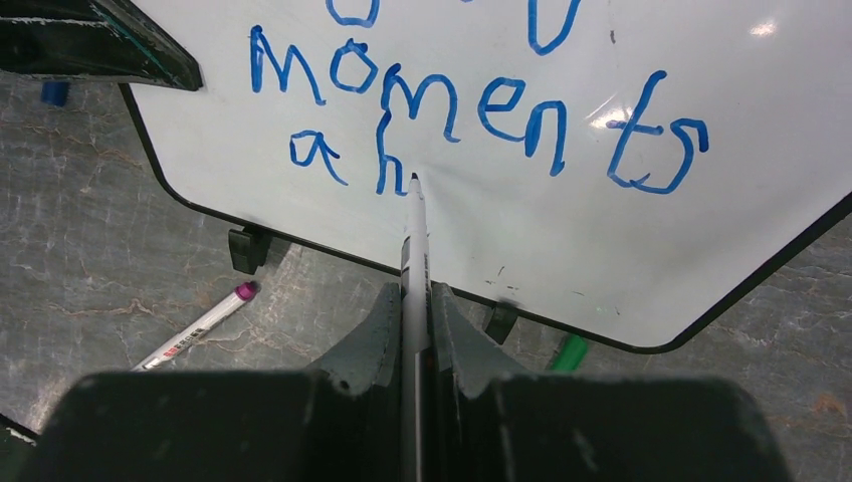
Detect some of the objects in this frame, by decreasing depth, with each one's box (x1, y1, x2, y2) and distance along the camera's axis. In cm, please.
1. green marker: [550, 334, 588, 372], 25.7 cm
2. black plastic part: [228, 226, 272, 275], 24.1 cm
3. whiteboard: [132, 0, 852, 350], 16.5 cm

